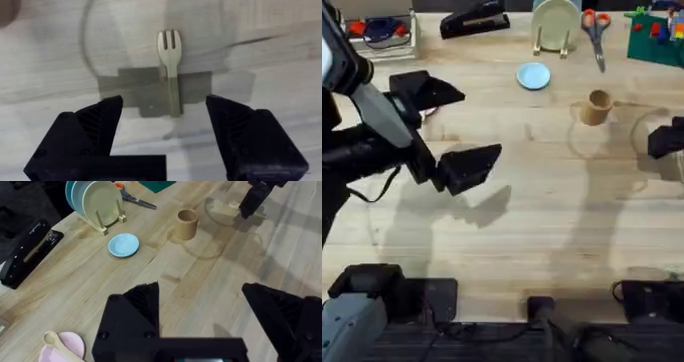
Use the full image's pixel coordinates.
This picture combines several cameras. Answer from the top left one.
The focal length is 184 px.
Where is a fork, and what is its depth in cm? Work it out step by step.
Location: (171, 65)
Opposite edges: (168, 29), (173, 117)
Apparent size = √((173 − 168)² + (117 − 29)²) = 88 px
Actual size ≈ 11.0 cm
Distance from the camera = focal length × actual size / apparent size = 184 × 11.0 / 88 = 23.0 cm
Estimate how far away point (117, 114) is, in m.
0.189
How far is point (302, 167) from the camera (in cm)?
11.2
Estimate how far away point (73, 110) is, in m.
0.234
